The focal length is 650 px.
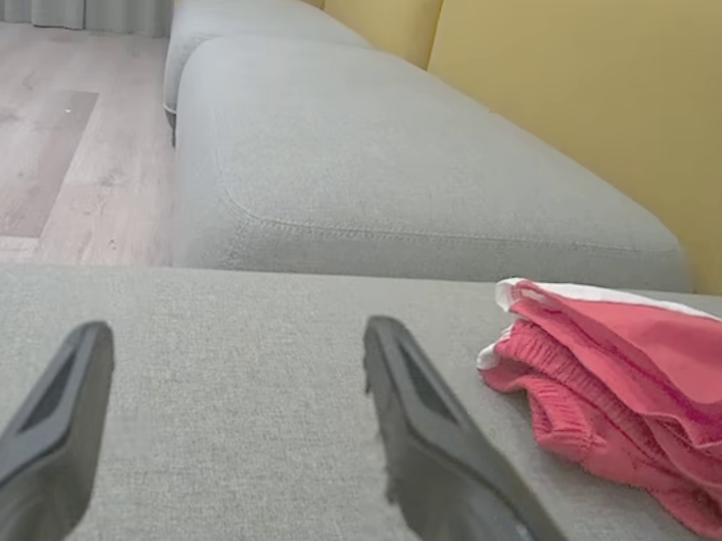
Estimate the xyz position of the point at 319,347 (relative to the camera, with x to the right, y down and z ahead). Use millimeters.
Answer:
(-24, 43, 368)

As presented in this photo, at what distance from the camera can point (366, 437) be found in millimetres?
304

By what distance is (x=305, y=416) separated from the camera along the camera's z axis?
30.8cm

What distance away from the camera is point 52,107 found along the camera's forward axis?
199.0 cm

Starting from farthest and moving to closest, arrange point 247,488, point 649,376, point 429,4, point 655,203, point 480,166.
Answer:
point 429,4
point 655,203
point 480,166
point 649,376
point 247,488

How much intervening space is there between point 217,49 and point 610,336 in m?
1.255

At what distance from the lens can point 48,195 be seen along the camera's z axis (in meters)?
1.377

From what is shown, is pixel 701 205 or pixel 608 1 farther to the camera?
pixel 608 1

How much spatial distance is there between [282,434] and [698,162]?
2.483 ft

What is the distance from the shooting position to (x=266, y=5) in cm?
225.8

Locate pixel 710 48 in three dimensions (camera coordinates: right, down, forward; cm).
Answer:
(42.3, -27.4, 88.1)

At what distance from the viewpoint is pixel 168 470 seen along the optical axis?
259 millimetres

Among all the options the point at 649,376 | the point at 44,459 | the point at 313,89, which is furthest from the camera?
the point at 313,89

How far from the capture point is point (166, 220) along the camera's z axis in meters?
1.380

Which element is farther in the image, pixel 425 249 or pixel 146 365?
pixel 425 249

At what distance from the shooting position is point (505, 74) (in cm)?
133.8

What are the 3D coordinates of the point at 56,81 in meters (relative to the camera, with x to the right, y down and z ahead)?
(-1.138, -0.721, 2.278)

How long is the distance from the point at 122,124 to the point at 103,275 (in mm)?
1702

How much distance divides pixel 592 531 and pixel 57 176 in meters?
1.490

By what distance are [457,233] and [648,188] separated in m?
0.375

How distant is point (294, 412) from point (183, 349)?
74 millimetres

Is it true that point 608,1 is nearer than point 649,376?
No

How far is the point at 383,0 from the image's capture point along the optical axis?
200.2 centimetres
